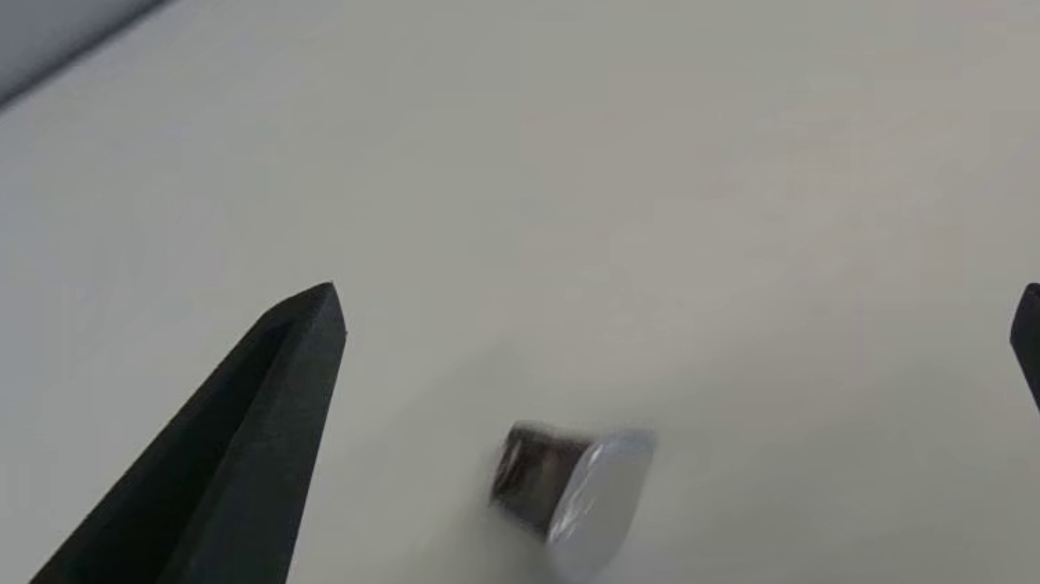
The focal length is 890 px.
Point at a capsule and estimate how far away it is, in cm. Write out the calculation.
Pixel: (571, 499)
Opposite edges: (495, 473), (633, 518)
Apparent size = sqrt((633 - 495)^2 + (518 - 473)^2) = 145 px
Actual size ≈ 3.2 cm
Distance = focal length * actual size / apparent size = 890 * 3.2 / 145 = 19.6 cm
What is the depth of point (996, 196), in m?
0.216
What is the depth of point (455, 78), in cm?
22.3
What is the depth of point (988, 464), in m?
0.209
